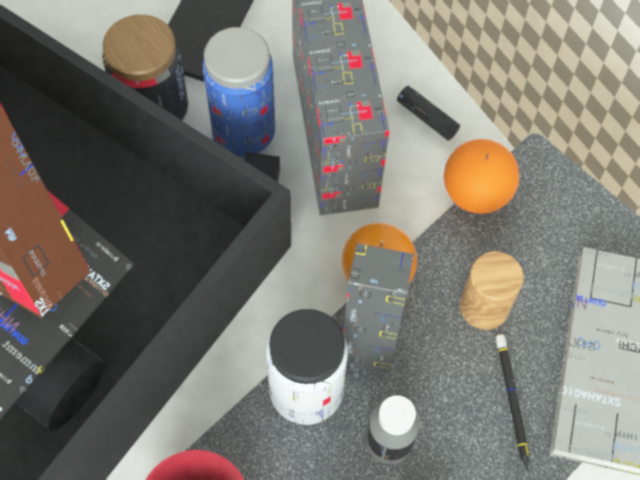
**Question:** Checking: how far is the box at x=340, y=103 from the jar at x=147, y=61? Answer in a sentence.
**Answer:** Taking depth into account, the box at x=340, y=103 and the jar at x=147, y=61 are 196 mm apart.

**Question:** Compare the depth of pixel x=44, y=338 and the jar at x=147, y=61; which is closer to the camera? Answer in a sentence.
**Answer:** Of pixel x=44, y=338 and the jar at x=147, y=61, the shallower in depth is pixel x=44, y=338.

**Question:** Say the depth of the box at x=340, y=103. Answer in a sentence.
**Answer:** The range from the camera to the box at x=340, y=103 is 1011 mm.

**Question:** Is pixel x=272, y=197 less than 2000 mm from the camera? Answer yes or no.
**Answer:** yes

